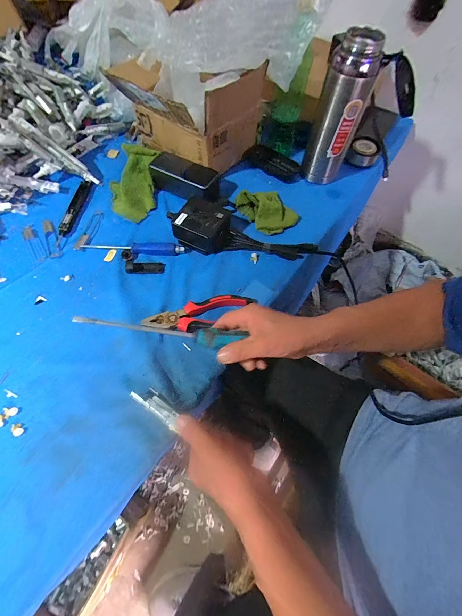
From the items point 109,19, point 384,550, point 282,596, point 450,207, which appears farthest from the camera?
point 450,207

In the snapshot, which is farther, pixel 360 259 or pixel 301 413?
pixel 360 259

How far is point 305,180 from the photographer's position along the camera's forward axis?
1.828ft

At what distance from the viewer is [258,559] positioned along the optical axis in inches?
9.36

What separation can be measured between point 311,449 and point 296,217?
414 millimetres

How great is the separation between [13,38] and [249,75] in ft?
1.643

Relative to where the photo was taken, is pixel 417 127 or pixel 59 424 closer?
pixel 59 424

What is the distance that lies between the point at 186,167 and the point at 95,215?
0.625ft

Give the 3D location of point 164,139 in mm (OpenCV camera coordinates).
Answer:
(-131, -332, 529)

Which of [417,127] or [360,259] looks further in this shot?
[360,259]

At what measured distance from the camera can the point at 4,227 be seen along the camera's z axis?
19.29 inches

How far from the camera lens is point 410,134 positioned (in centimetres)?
71.4

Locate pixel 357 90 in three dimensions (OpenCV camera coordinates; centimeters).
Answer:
(19.5, -33.7, 41.6)

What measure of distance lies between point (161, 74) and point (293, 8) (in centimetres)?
25.5

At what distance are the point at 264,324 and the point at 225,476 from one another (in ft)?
0.540

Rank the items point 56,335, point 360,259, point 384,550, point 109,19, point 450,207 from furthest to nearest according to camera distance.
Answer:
point 360,259 → point 450,207 → point 109,19 → point 56,335 → point 384,550

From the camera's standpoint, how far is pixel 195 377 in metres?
0.379

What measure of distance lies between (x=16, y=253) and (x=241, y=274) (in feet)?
1.284

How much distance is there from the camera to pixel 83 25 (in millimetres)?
557

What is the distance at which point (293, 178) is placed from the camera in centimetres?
56.2

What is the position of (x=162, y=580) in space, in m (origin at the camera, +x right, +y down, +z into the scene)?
(-0.182, 0.718, 0.709)

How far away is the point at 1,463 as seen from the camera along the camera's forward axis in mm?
327

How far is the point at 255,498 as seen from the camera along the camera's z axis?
264mm
